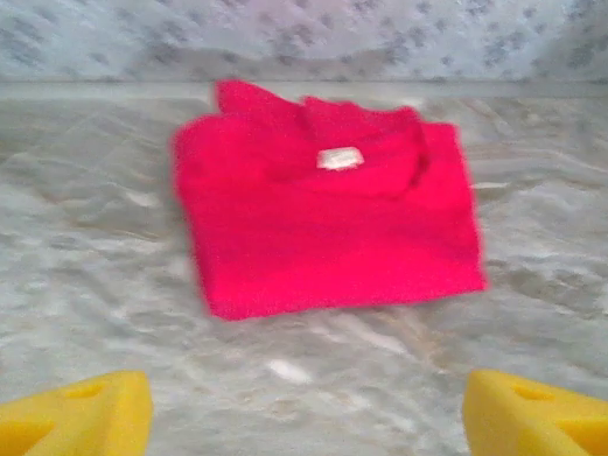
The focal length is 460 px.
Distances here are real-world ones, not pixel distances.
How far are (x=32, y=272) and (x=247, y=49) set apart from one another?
10.37 inches

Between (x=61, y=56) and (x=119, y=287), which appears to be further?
(x=61, y=56)

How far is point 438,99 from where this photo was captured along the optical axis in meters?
0.477

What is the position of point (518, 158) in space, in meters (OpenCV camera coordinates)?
(0.218, -0.071, 0.464)

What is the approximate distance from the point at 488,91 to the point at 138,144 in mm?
369

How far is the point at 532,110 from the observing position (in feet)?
1.635

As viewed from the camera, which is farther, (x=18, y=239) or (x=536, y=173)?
(x=536, y=173)

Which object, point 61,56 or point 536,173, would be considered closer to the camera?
point 61,56

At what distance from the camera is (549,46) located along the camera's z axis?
0.495m

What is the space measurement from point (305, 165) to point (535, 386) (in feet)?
0.967

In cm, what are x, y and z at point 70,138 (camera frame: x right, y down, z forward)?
(-19.4, -7.5, 37.5)

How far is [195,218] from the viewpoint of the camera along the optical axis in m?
0.334

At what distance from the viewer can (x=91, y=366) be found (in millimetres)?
307

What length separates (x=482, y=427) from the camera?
3.40 inches

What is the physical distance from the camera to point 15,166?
356 millimetres

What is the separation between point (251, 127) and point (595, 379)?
349 mm

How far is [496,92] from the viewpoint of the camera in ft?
1.649

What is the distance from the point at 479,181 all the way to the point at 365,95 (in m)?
0.140

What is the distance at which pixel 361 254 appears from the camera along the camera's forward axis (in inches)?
13.36

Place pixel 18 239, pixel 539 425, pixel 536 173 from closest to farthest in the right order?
pixel 539 425 < pixel 18 239 < pixel 536 173

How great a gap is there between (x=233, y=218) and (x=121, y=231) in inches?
3.56

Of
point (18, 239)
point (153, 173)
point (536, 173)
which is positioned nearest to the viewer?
point (18, 239)

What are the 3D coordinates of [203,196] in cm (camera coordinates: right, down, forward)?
(-7.5, -2.4, 34.3)
